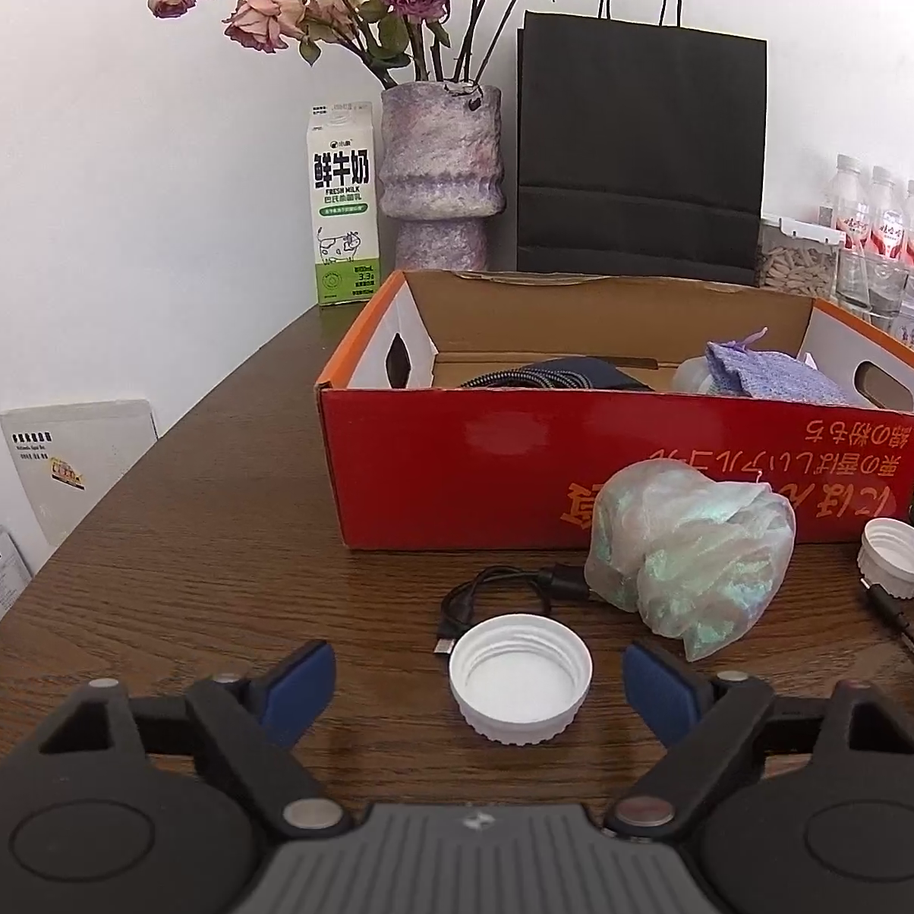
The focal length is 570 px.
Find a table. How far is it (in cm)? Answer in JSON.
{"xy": [196, 547], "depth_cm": 23.3}
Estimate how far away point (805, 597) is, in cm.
20.1
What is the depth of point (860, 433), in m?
0.191
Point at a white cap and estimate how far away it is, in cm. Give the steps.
Position in the image: (520, 677)
Edge pixels: (448, 670), (589, 689)
Size in the image = √((589 - 448)² + (689 - 670)²) = 142 px
Actual size ≈ 4.1 cm
Distance = focal length · actual size / size in the image = 570 · 4.1 / 142 = 16.5 cm
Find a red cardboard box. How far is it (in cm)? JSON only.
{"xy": [454, 477], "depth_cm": 20.4}
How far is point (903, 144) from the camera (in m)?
0.477
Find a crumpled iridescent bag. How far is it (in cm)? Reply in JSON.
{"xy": [690, 553], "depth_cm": 15.7}
